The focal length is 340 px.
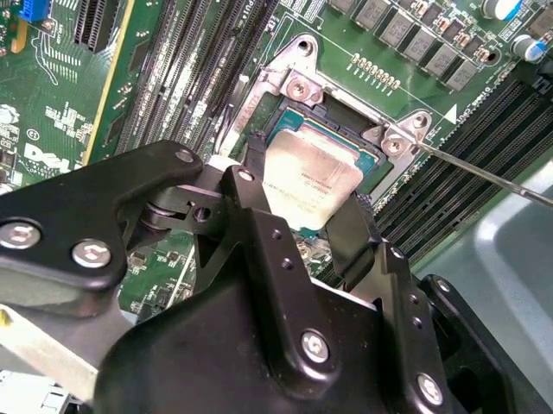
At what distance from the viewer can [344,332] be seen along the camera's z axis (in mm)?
78

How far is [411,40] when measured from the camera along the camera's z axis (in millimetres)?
116

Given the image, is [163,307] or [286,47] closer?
[286,47]

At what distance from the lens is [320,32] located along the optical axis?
12.1cm

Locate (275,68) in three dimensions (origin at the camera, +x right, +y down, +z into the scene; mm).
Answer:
(0, -51, 127)

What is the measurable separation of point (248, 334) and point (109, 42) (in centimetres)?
11.6

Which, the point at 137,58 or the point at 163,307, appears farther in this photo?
the point at 163,307

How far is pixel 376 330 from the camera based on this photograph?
84 millimetres

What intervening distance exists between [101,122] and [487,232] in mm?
174

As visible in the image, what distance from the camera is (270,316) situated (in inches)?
2.59

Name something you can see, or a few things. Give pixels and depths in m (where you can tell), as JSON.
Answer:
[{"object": "thin retention lever", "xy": [484, 172]}, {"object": "cpu", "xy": [313, 177], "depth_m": 0.147}]

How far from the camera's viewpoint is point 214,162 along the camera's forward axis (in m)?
0.121

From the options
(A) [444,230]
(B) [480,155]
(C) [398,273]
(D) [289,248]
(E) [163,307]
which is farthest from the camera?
(E) [163,307]

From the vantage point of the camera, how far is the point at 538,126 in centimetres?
13.7

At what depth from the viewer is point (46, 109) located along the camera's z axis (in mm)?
139

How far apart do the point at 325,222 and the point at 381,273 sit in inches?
2.27

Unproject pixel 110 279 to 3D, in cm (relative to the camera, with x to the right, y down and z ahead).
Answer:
(-2.9, 1.3, 6.0)

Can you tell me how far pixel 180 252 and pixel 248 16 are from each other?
0.399 ft
